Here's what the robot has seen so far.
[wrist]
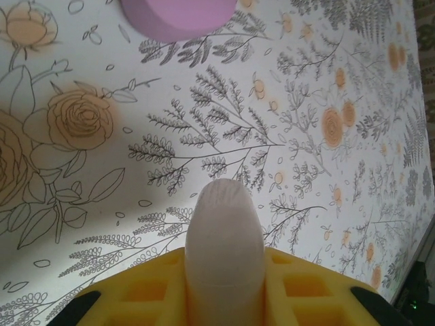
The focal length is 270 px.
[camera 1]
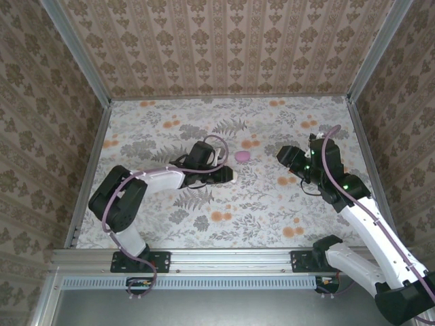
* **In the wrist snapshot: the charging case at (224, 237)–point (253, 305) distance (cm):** 1.7
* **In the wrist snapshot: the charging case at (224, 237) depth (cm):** 6.5
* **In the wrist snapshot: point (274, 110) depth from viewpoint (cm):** 20.0
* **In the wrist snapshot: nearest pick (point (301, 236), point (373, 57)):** point (301, 236)
